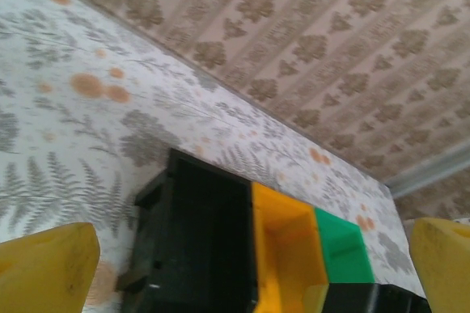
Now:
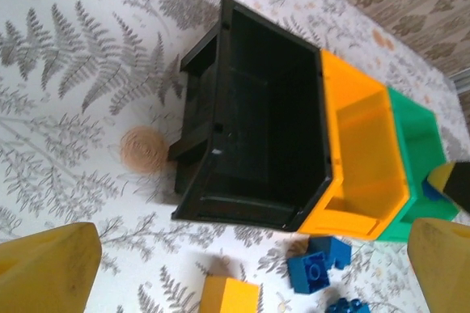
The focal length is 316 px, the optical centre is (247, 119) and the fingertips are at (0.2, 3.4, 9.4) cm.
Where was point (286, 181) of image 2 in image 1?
[222, 303]
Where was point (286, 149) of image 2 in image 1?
[223, 272]
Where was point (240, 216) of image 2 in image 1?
out of view
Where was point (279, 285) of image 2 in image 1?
out of view
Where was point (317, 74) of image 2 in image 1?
[248, 205]
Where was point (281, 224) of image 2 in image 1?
out of view
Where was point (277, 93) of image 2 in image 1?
[218, 218]
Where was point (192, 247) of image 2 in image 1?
out of view
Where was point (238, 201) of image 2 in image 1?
out of view
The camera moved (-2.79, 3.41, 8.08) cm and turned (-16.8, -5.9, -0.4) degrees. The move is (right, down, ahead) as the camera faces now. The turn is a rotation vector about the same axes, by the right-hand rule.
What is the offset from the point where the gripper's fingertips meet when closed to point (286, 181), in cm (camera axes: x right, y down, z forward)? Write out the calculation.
Same point in image 1: (222, 303)
Lens distortion: small
Corrected for the turn = (222, 303) rotated by (16.8, 5.9, 0.4) degrees = (255, 194)
Parallax in x = 255 - 286 = -31 px
Pixels from centre = 255 - 247 = 8 px
Depth = (focal length · move right - pixels from centre · move ahead) / parallax = (316 · (-2.79) - 8 · 8.08) / (-31) = (-881.64 - 64.64) / (-31) = -946.28 / (-31) = 30.5 cm
Right of the camera = (x - centre x) · depth / focal length = (286 - 247) · 30.5 / 316 = 3.8 cm
Down from the camera = (y - centre y) · depth / focal length = (181 - 119) · 30.5 / 316 = 6.0 cm
Offset = (right, down, depth) - fingertips = (3.8, 6.0, 30.5) - (0.2, 3.4, 9.4) = (3.6, 2.6, 21.1) cm
Between the fingers? no
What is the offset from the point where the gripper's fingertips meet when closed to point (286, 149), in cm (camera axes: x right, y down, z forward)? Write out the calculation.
Same point in image 1: (223, 272)
Lens distortion: small
Corrected for the turn = (223, 272) rotated by (16.8, 5.9, 0.4) degrees = (256, 169)
Parallax in x = 256 - 286 = -30 px
Pixels from centre = 256 - 247 = 9 px
Depth = (focal length · move right - pixels from centre · move ahead) / parallax = (316 · (-2.79) - 9 · 8.08) / (-30) = (-881.64 - 72.72) / (-30) = -954.36 / (-30) = 31.8 cm
Right of the camera = (x - centre x) · depth / focal length = (286 - 247) · 31.8 / 316 = 3.9 cm
Down from the camera = (y - centre y) · depth / focal length = (149 - 119) · 31.8 / 316 = 3.0 cm
Offset = (right, down, depth) - fingertips = (3.9, 3.0, 31.8) - (0.2, 3.4, 9.4) = (3.7, -0.4, 22.4) cm
Between the fingers? no
